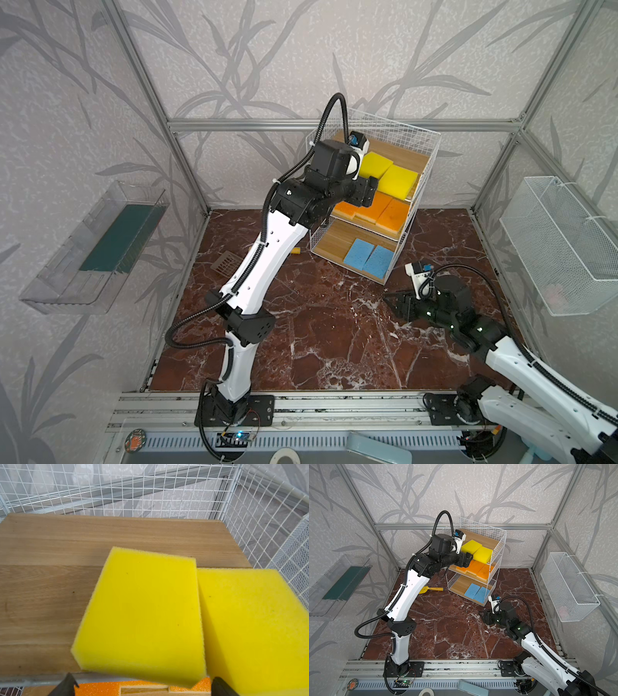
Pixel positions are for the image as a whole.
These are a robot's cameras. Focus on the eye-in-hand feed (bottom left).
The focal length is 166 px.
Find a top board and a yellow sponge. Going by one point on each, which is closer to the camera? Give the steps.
Top board: pixel (9, 603), depth ~ 13.3 cm
Yellow sponge: pixel (145, 619), depth ~ 9.9 cm
Comparison: 9.9 < 13.3
Answer: yellow sponge
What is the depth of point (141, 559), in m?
0.131
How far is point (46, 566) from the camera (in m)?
0.161
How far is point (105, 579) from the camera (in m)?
0.117
